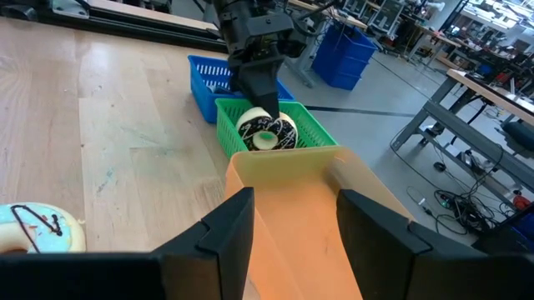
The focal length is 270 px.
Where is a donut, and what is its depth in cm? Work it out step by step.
Pixel: (268, 133)
Opposite edges: (238, 129), (295, 127)
Apparent size = √((295 - 238)² + (129 - 127)²) = 57 px
Actual size ≈ 7.5 cm
Depth = focal length × actual size / apparent size = 270 × 7.5 / 57 = 35.5 cm
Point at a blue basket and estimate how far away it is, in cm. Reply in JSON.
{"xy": [210, 72], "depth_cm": 45.5}
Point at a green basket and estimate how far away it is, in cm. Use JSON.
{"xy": [314, 137], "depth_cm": 41.2}
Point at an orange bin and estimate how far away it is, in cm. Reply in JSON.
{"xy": [299, 267], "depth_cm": 27.7}
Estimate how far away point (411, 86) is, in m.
4.55
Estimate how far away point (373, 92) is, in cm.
360.7
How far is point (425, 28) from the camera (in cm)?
511.6
